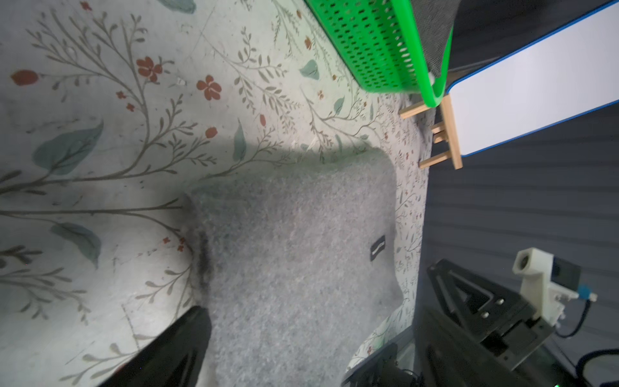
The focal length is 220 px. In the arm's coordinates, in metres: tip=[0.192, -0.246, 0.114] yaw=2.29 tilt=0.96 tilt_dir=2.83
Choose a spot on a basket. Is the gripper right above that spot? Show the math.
Basket: at (370, 28)
Where the gripper would land: (230, 276)
Error right in the picture ~ 0.135 m
Error up in the picture ~ 0.195 m
Picture right, in the arm's axes = (cos(yaw), sin(yaw)) = (cos(2.29), sin(2.29)) = (-0.659, 0.752)
Picture up, in the arm's axes = (-sin(yaw), cos(yaw)) = (-0.752, -0.659)
Move = error right * picture right + error up * picture up = 0.135 * (-0.659, 0.752) + 0.195 * (-0.752, -0.659) = (-0.236, -0.027) m
New position = tip + move = (0.192, -0.246) + (-0.236, -0.027) = (-0.044, -0.273) m
Distance to move = sqrt((-0.236)**2 + (-0.027)**2) = 0.238 m
Lined up (within 0.02 m)? 0.238 >= 0.02, so no
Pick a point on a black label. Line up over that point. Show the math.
Black label: at (377, 247)
Where the gripper would land: (230, 276)
Error right in the picture ~ 0.210 m
Error up in the picture ~ -0.027 m, ignoring height (the point only appears above the landing spot because of the viewpoint)
Picture right, in the arm's axes = (cos(yaw), sin(yaw)) = (cos(2.29), sin(2.29)) = (-0.659, 0.752)
Picture up, in the arm's axes = (-sin(yaw), cos(yaw)) = (-0.752, -0.659)
Move = error right * picture right + error up * picture up = 0.210 * (-0.659, 0.752) + (-0.027) * (-0.752, -0.659) = (-0.118, 0.176) m
New position = tip + move = (0.192, -0.246) + (-0.118, 0.176) = (0.074, -0.070) m
Distance to move = sqrt((-0.118)**2 + 0.176**2) = 0.212 m
Already lined up (within 0.02 m)? 0.212 >= 0.02, so no
